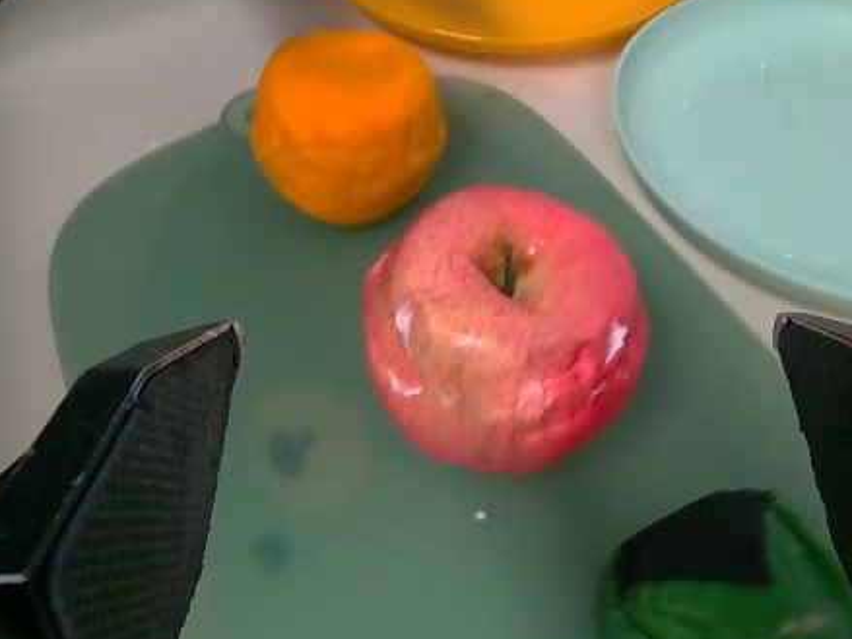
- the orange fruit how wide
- roughly 7cm
